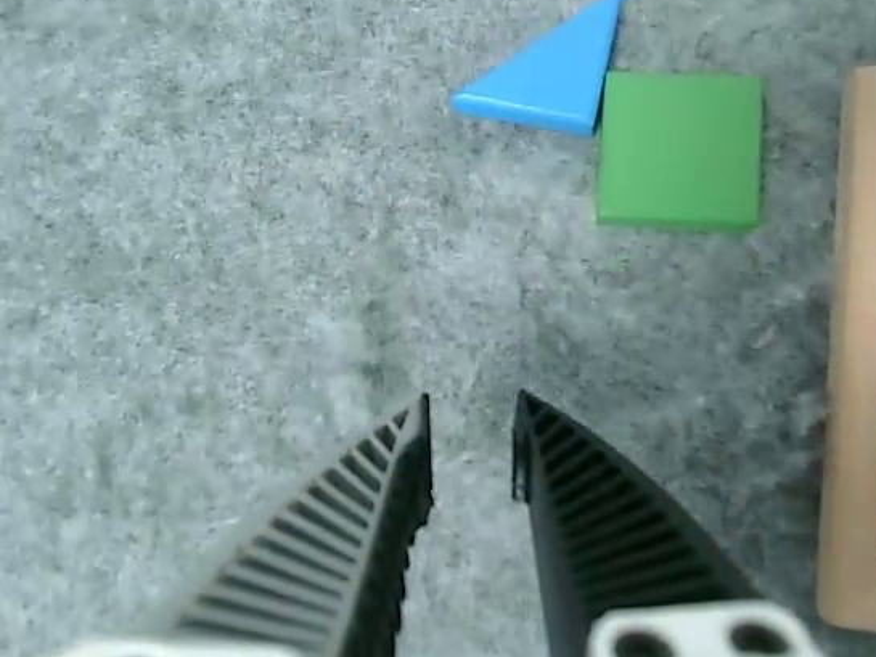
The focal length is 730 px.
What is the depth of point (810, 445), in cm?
14.4
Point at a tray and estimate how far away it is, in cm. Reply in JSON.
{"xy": [852, 342], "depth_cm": 13.7}
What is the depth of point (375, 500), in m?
0.098
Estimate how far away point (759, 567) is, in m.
0.145
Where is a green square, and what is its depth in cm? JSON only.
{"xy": [679, 150], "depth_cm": 14.2}
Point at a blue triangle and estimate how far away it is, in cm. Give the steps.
Position in the image: (547, 73)
Edges: (533, 42), (593, 133)
Size in pixels = sqrt((593 - 533)^2 + (133 - 42)^2) = 109 px
Actual size ≈ 2.2 cm
Depth = focal length * actual size / size in pixels = 730 * 2.2 / 109 = 14.7 cm
